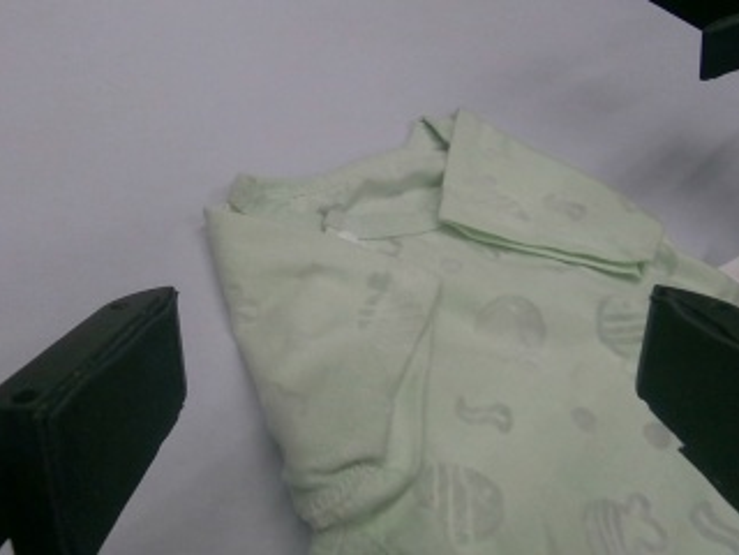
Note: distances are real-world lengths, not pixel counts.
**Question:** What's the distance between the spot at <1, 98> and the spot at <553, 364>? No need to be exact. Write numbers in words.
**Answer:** twenty-four centimetres

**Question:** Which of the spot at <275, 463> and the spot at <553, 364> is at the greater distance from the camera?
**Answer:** the spot at <553, 364>

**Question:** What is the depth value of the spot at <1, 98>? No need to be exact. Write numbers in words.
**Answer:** twenty centimetres

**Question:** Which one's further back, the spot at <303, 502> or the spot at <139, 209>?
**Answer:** the spot at <139, 209>

